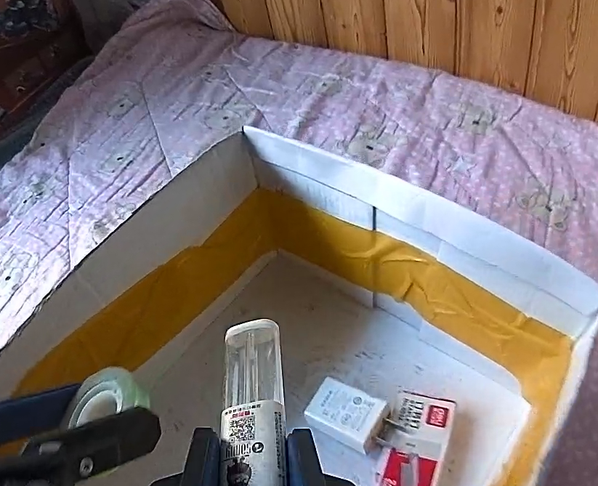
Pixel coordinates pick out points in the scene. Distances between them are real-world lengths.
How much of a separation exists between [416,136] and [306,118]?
0.118 m

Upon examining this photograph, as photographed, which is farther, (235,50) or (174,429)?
(235,50)

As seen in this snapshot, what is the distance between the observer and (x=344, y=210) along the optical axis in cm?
25.4

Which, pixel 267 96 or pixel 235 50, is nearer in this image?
pixel 267 96

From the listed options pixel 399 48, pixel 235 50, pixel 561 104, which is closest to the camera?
pixel 561 104

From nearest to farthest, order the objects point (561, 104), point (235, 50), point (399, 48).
point (561, 104)
point (399, 48)
point (235, 50)

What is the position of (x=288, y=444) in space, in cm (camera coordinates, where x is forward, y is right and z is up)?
(10.9, -0.2, -5.3)

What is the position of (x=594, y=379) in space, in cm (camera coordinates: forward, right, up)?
(25.0, 20.7, -8.2)

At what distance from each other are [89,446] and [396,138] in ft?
1.284

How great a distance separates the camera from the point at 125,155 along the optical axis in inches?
19.04

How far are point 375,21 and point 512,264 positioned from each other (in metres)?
0.443

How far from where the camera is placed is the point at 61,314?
20.7 centimetres

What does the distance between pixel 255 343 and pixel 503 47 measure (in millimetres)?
474

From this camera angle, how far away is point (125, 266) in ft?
0.766

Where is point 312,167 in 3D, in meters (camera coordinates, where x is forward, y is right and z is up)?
(0.246, 0.008, 0.042)

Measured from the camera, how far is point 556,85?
0.435 meters

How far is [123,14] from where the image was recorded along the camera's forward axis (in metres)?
0.640

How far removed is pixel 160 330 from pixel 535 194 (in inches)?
13.19

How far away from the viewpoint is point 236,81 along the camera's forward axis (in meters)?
0.552

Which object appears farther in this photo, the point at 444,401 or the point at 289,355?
the point at 289,355

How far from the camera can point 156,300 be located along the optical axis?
0.264 meters

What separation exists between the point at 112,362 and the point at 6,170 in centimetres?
43.8

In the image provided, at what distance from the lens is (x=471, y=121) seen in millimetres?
440
